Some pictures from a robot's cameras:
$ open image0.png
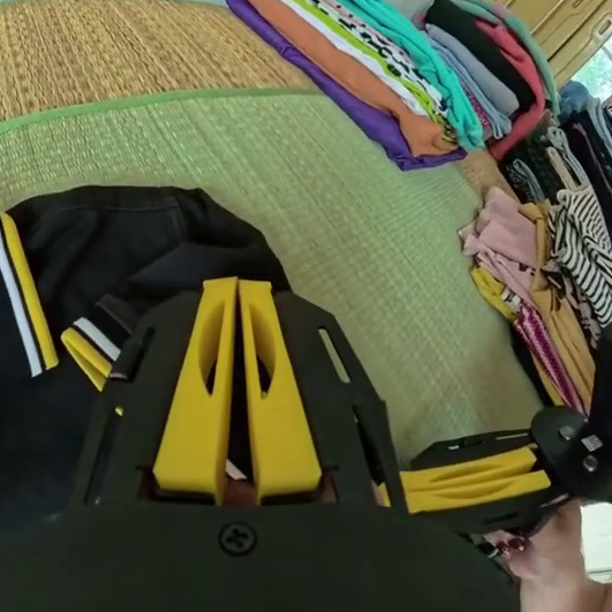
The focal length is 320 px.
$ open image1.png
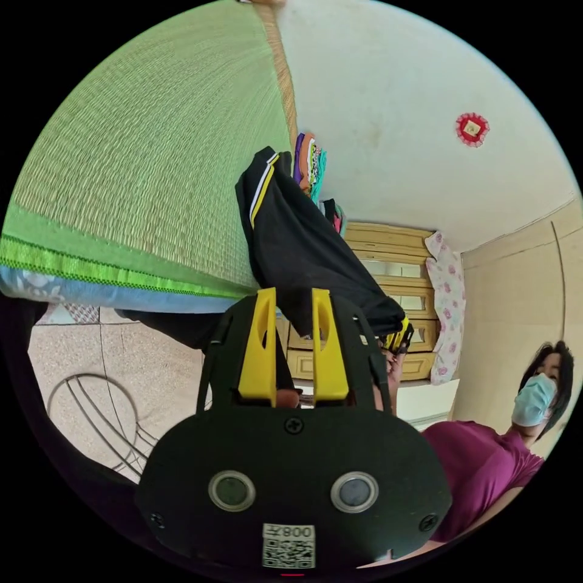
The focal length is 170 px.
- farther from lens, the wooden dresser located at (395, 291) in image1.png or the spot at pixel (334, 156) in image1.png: wooden dresser located at (395, 291) in image1.png
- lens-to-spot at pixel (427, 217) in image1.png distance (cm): 171
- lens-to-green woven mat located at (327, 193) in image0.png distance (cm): 38
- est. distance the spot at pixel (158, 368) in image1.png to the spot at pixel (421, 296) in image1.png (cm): 288
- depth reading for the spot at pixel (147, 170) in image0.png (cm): 25
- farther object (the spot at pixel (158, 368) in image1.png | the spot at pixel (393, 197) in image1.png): spot at pixel (393, 197) in image1.png
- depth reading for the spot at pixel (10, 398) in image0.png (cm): 13
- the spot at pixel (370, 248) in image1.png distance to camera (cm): 211
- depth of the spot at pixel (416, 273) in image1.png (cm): 199
